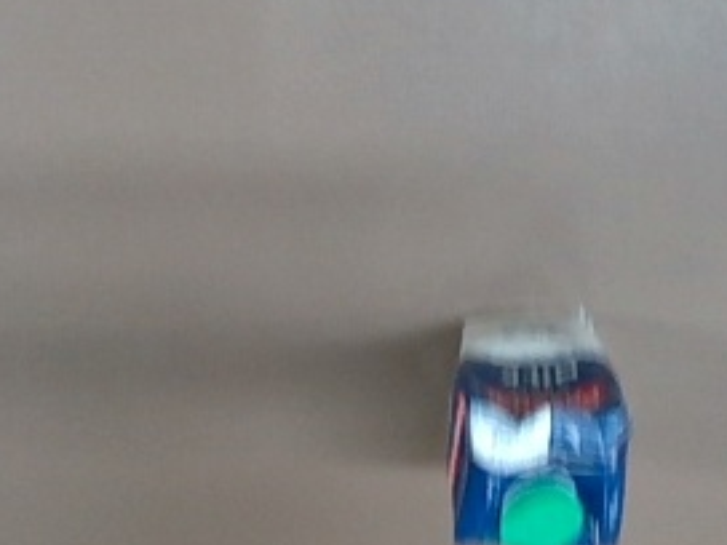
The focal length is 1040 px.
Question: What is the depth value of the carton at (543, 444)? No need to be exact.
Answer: 41 cm

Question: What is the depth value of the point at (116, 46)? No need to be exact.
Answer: 60 cm

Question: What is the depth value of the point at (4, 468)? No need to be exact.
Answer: 65 cm

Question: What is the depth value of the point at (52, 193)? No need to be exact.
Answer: 62 cm

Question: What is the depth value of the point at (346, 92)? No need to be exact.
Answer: 59 cm

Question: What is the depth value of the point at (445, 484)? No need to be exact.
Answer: 63 cm

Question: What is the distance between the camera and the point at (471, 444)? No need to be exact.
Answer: 41 cm

